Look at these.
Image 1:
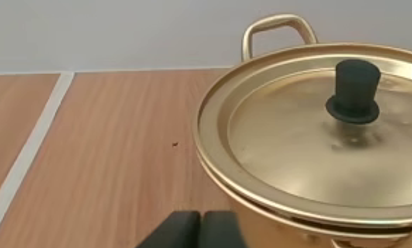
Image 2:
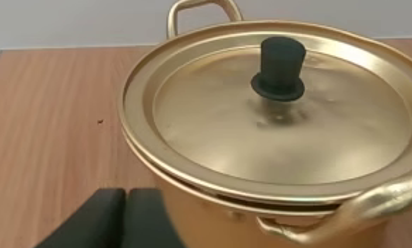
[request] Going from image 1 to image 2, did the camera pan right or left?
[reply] right
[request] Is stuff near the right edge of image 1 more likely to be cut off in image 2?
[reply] no
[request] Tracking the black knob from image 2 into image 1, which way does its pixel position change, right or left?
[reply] right
